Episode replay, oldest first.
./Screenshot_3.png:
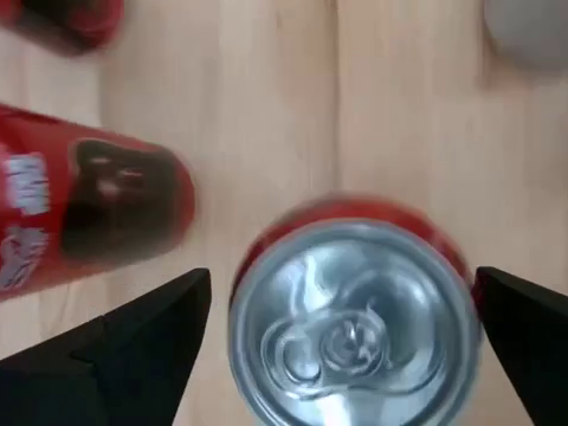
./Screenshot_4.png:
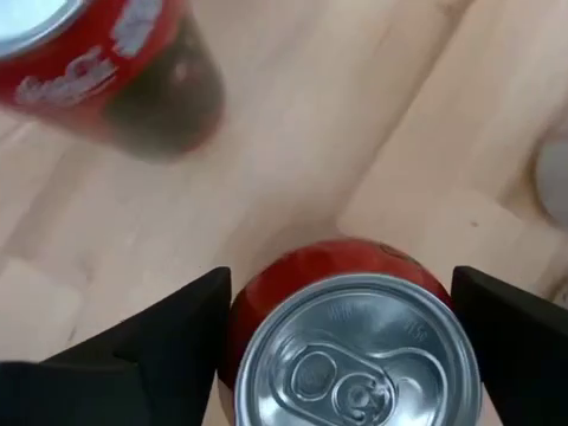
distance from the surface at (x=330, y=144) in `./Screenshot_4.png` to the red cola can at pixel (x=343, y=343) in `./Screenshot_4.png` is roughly 13.7 centimeters
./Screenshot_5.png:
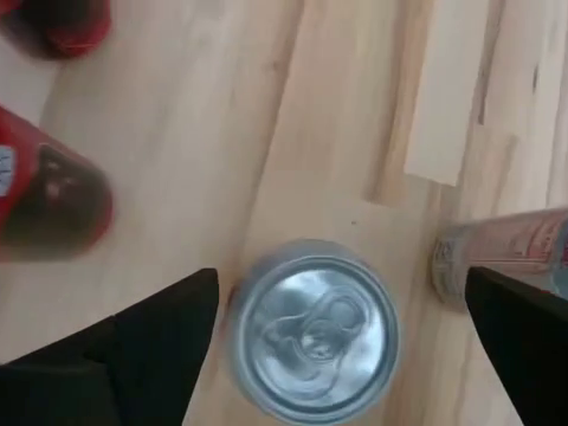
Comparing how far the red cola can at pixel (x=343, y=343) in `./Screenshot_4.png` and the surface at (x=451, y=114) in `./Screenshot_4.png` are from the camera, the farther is the surface at (x=451, y=114) in `./Screenshot_4.png`.
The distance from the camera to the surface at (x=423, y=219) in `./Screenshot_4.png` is 20.3 centimeters.
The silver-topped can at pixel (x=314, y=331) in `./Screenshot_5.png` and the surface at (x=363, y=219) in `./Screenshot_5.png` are 14.6 centimeters apart.
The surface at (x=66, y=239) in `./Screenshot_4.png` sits 20.3 centimeters from the camera.
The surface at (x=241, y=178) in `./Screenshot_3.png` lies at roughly 21.5 centimeters from the camera.
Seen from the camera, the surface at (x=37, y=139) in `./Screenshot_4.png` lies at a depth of 20.3 centimeters.
